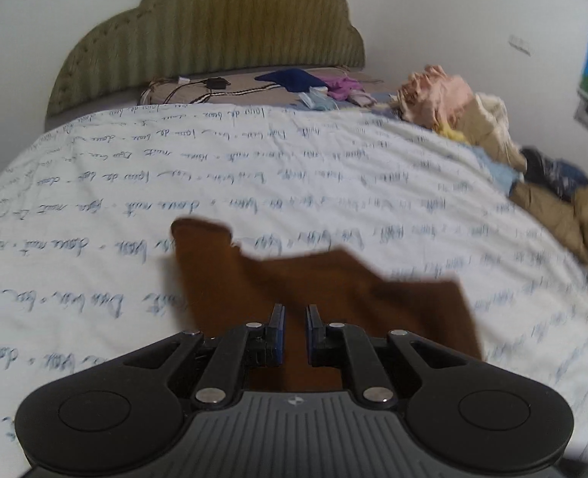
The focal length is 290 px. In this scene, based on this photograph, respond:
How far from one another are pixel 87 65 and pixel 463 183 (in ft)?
3.818

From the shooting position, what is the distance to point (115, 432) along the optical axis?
40mm

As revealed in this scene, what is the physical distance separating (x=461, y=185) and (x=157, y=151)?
1.756ft

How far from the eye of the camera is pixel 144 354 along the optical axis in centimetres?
7.4

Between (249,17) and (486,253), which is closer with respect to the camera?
(486,253)

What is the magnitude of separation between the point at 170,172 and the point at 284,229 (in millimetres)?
184

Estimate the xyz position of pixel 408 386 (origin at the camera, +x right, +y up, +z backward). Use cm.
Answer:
(3.1, -4.0, -6.6)

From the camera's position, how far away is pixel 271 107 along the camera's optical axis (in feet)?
1.751

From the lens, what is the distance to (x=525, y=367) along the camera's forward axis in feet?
0.710

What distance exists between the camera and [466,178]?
48.5 centimetres

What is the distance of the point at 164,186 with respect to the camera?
0.340 metres

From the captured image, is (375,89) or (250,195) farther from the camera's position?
(375,89)

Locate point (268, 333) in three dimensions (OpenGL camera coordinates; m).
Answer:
(-0.010, -0.037, -0.106)

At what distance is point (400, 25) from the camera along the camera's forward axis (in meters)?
1.597

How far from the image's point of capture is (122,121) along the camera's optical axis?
0.456m

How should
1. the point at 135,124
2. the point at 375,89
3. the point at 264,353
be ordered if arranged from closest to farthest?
the point at 264,353 → the point at 135,124 → the point at 375,89

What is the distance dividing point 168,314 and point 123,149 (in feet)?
1.030
